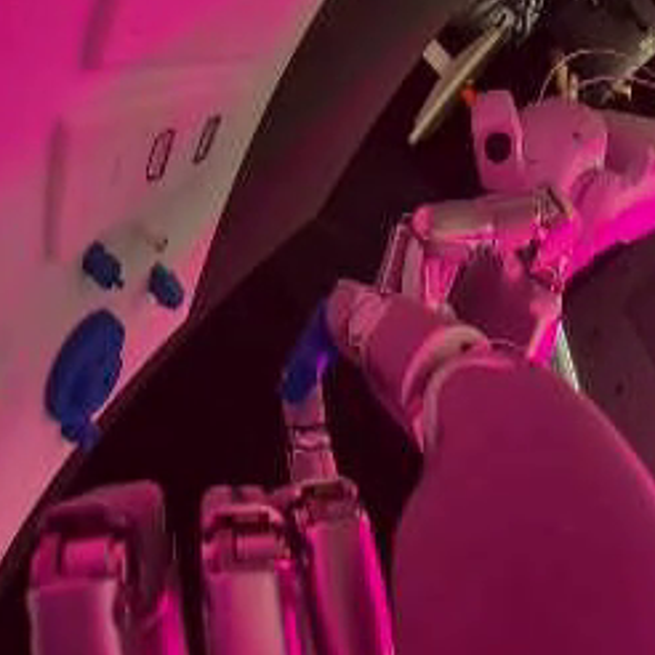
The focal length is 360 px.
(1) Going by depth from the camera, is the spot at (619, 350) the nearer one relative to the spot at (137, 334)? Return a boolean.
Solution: false
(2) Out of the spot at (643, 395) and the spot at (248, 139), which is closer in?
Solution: Going with the spot at (248, 139).
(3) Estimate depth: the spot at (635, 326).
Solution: Maybe 1.579 m.
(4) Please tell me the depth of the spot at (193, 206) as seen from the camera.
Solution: The depth is 0.242 m.
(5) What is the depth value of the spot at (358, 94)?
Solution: Estimated at 0.425 m.
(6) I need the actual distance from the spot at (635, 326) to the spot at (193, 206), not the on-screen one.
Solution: 2.262 m or so.
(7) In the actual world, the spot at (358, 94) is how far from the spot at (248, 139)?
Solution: About 0.224 m, straight-line.
